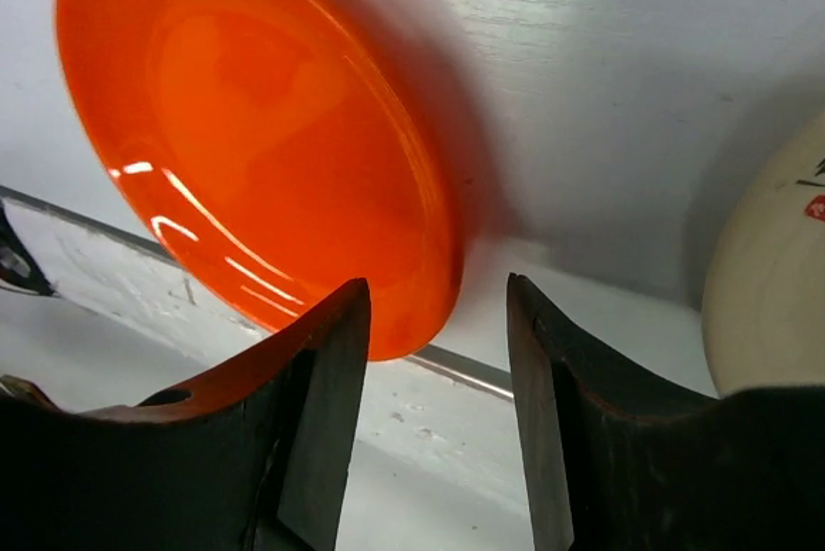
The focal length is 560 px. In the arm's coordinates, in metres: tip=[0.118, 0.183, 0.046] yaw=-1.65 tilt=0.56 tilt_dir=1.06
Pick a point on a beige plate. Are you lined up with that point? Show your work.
Beige plate: at (807, 288)
Going straight down, the gripper lands at: (454, 266)
Error right in the picture ≈ 0.079 m
Error up in the picture ≈ 0.023 m (as if seen from straight overhead; perspective puts the point's pixel below the landing spot)
Picture right, in the arm's axes = (cos(yaw), sin(yaw)) = (cos(-1.65), sin(-1.65)) = (-0.079, -0.997)
Picture up, in the arm's axes = (-sin(yaw), cos(yaw)) = (0.997, -0.079)
Move = error right * picture right + error up * picture up = 0.079 * (-0.079, -0.997) + 0.023 * (0.997, -0.079) = (0.017, -0.081) m
Goal = tip + move = (0.118, 0.183) + (0.017, -0.081) = (0.135, 0.102) m
Distance to move = sqrt(0.017^2 + (-0.081)^2) = 0.083 m
Lined up (within 0.02 m)? 0.083 >= 0.02, so no
